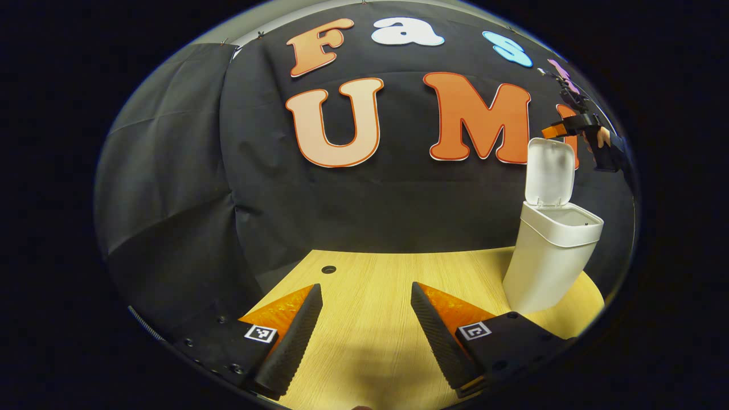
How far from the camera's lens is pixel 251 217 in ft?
1.93

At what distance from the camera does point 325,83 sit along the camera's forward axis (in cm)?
41.2

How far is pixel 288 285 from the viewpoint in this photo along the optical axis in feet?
1.77

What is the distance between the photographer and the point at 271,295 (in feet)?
1.59

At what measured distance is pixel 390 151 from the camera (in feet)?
1.58

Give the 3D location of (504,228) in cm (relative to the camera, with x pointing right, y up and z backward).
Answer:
(52.0, -7.9, -52.3)

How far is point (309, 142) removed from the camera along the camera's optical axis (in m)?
0.50

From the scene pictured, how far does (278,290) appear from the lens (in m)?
0.51

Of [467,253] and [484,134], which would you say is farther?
[467,253]

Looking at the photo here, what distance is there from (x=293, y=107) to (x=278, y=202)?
0.38 meters

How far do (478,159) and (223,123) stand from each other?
83.4 centimetres

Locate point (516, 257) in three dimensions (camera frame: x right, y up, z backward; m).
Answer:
(0.420, -0.152, -0.354)

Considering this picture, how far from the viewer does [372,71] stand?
0.38 meters

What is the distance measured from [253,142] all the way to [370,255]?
0.64 metres

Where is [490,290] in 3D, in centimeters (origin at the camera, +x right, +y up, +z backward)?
(39.4, -28.7, -41.4)

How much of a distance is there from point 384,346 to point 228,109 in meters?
0.91

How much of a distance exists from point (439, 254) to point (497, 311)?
0.34 m

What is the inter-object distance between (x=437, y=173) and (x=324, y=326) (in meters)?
0.57

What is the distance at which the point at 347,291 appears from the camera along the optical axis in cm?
51.0

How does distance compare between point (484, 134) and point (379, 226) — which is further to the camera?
point (379, 226)
